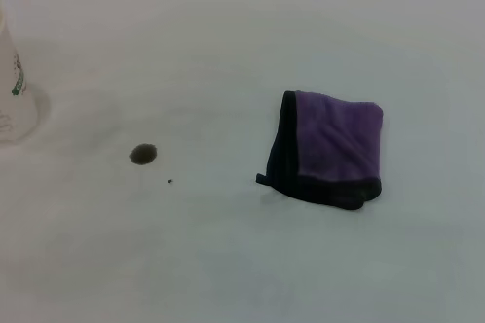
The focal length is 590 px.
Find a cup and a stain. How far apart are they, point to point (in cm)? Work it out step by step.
Cup: pixel (18, 109), depth ≈ 59.4 cm
Stain: pixel (143, 155), depth ≈ 59.6 cm
Offset across the image ≈ 13.1 cm
Depth offset = 59.6 - 59.4 = 0.2 cm
Straight-line distance = √(offset across the image² + depth offset²) = √(13.1² + 0.2²) = 13.1 cm
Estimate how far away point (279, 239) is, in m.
0.55
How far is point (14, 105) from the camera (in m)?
0.59
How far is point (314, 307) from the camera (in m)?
0.51
